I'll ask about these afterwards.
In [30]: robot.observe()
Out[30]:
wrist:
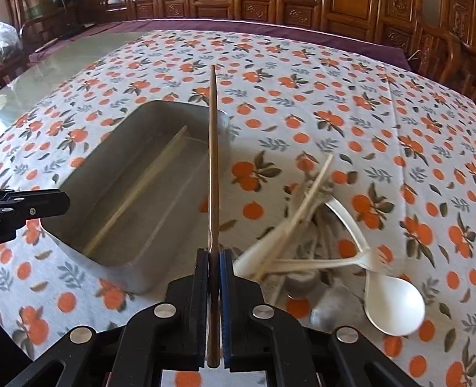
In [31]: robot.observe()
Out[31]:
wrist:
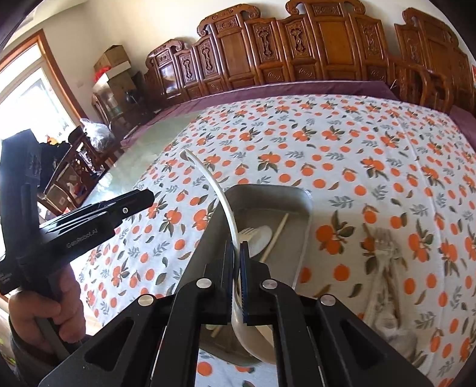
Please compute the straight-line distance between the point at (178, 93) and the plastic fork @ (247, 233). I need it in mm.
1675
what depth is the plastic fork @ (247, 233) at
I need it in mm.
249
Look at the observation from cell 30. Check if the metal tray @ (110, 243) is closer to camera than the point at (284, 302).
No
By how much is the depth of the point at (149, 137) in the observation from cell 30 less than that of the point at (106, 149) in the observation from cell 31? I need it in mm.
1060
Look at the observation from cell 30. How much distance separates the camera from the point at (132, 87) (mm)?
455
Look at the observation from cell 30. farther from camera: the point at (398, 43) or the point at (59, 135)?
point at (398, 43)
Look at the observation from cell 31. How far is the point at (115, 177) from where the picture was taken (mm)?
604
